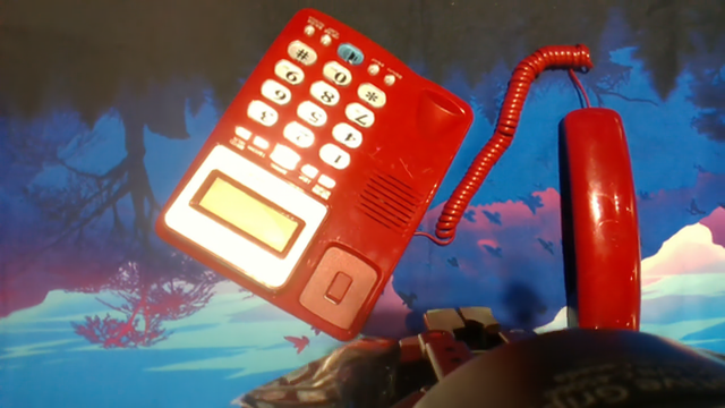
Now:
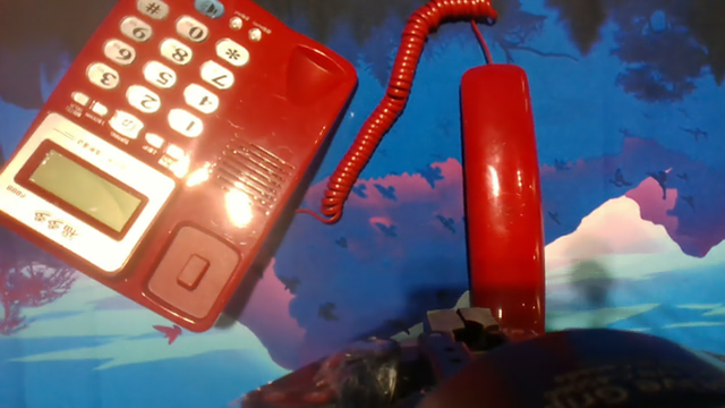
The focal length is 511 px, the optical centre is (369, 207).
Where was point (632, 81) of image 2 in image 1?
[704, 123]
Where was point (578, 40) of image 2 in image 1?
[658, 88]
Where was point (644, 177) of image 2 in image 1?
[715, 206]
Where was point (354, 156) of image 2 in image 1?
[468, 186]
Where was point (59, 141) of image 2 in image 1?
[226, 171]
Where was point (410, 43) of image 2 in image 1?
[518, 88]
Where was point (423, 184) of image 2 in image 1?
[525, 210]
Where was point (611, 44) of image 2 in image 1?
[686, 92]
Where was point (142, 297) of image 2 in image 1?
[296, 309]
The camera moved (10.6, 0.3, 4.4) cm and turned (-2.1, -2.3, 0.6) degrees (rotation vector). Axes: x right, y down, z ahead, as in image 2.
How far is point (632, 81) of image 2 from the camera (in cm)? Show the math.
Match in image 1: (704, 123)
Lens distortion: small
Without the rotation = (704, 123) rotated by (2.1, 2.3, -0.6) degrees = (736, 97)
Parallax in x = 736 - 632 = 104 px
Pixels from centre = 736 - 369 = 367 px
Depth = (focal length * move right - pixels from centre * move ahead) / parallax = (511 * 10.6 - 367 * 4.4) / 104 = (5416.6 - 1614.8) / 104 = 3801.8 / 104 = 36.6 cm
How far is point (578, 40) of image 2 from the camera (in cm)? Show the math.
Match in image 1: (658, 88)
Lens distortion: small
Without the rotation = (658, 88) rotated by (2.1, 2.3, -0.6) degrees = (687, 62)
Parallax in x = 687 - 578 = 109 px
Pixels from centre = 687 - 369 = 318 px
Depth = (focal length * move right - pixels from centre * move ahead) / parallax = (511 * 10.6 - 318 * 4.4) / 109 = (5416.6 - 1399.2) / 109 = 4017.4 / 109 = 36.9 cm
